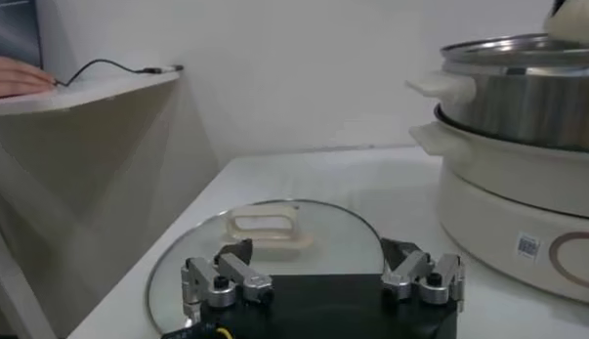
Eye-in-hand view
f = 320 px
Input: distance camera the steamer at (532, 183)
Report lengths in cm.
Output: Maybe 26.7 cm.
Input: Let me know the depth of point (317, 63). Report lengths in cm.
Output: It's about 67.5 cm away.
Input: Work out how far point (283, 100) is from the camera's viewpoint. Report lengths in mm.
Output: It's 717 mm away.
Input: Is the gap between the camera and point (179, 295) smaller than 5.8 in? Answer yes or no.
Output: no
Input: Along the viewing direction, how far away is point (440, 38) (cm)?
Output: Roughly 62.0 cm from the viewpoint.
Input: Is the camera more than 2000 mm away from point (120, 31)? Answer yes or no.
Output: no
